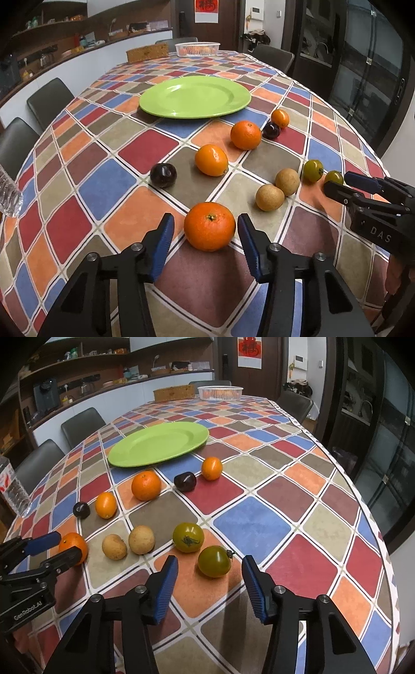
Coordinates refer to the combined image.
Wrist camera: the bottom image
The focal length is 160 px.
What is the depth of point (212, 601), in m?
0.123
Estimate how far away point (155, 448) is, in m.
0.302
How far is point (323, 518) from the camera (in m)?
0.175
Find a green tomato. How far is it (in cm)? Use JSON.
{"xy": [214, 561], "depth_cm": 12.6}
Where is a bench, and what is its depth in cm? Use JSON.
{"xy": [259, 518], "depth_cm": 17.9}
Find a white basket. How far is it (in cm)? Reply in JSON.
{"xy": [220, 392], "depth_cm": 67.5}
